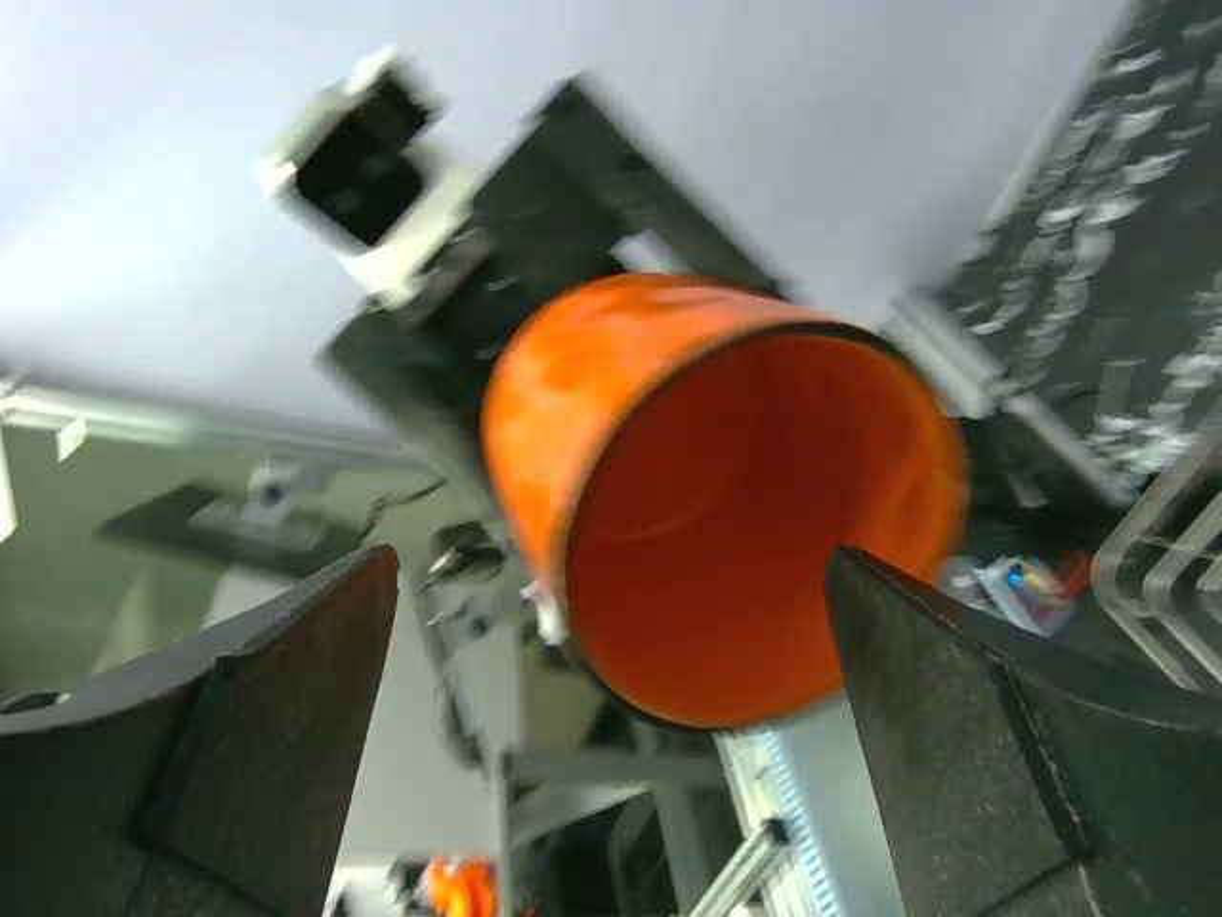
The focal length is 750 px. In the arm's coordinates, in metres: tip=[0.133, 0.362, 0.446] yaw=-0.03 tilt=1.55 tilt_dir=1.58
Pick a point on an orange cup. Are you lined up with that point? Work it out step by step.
Orange cup: pixel (694, 434)
Where the gripper would land if lowered straight down: (609, 564)
Offset right in the picture ≈ -0.012 m, ignoring height (the point only appears right of the landing spot because of the viewpoint)
Offset up in the picture ≈ 0.051 m
Picture right, in the arm's axes = (cos(yaw), sin(yaw)) = (cos(-0.03), sin(-0.03)) = (1.000, -0.030)
Picture up, in the arm's axes = (-sin(yaw), cos(yaw)) = (0.030, 1.000)
Move = offset right × picture right + offset up × picture up = -0.012 × (1.000, -0.030) + 0.051 × (0.030, 1.000) = (-0.010, 0.051) m
Target = tip + move = (0.133, 0.362) + (-0.010, 0.051) = (0.123, 0.413) m
Length of the move = √((-0.010)² + 0.051²) = 0.052 m
Lined up (within 0.02 m)? 0.052 ≥ 0.02, so no
